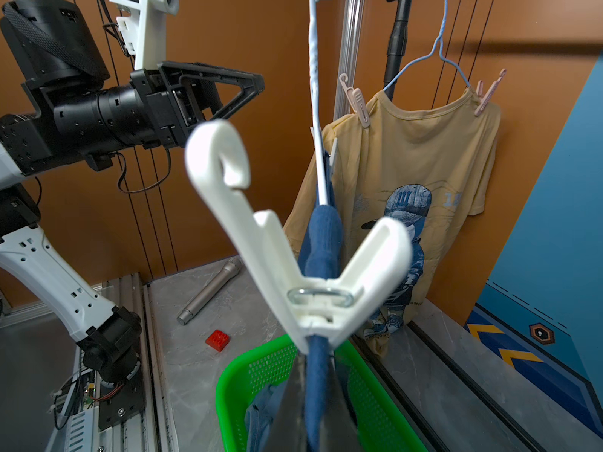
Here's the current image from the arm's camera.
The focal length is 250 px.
Could you tell me how far apart point (x=136, y=49) and point (x=540, y=207) really are?
1: 19.4 centimeters 2: 71.3 centimeters 3: 10.1 centimeters 4: 37.2 centimeters
Answer: 2
How far is point (x=291, y=426) away from point (x=516, y=333)?
1: 123.9 centimeters 2: 77.3 centimeters 3: 48.2 centimeters
Answer: 2
Point (x=540, y=207) — depth?
1: 33.6 centimeters 2: 50.4 centimeters 3: 22.4 centimeters
Answer: 2
Find the real distance, not the image one, between point (x=361, y=319) and point (x=244, y=400).
1: 52.7 centimeters 2: 34.7 centimeters 3: 121.1 centimeters 4: 79.9 centimeters
Answer: 1
Distance from camera to point (x=361, y=319): does it exceed 3 centimeters?
1: Yes 2: No
Answer: 1
